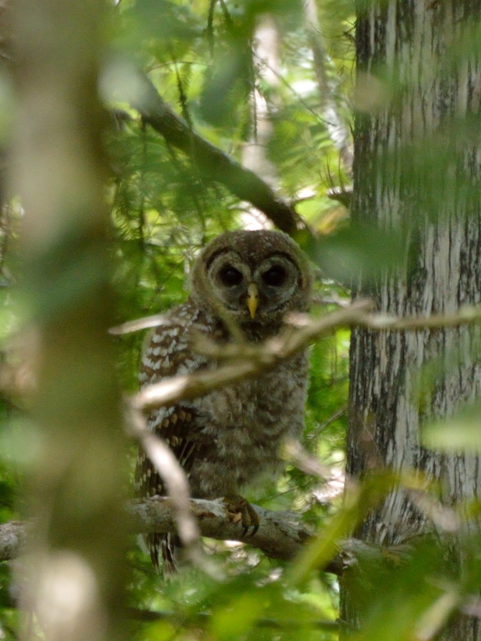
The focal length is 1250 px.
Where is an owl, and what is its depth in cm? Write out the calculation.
Pixel: (243, 407)
Edge pixels: (171, 568), (261, 230)
Size in pixels = sqrt((261 - 171)^2 + (568 - 230)^2) = 350 px
True size: about 40.0 cm
Depth = focal length * true size / size in pixels = 1250 * 40.0 / 350 = 142.9 cm
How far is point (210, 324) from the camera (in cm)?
142.5
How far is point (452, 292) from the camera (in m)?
1.147
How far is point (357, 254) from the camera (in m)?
0.692
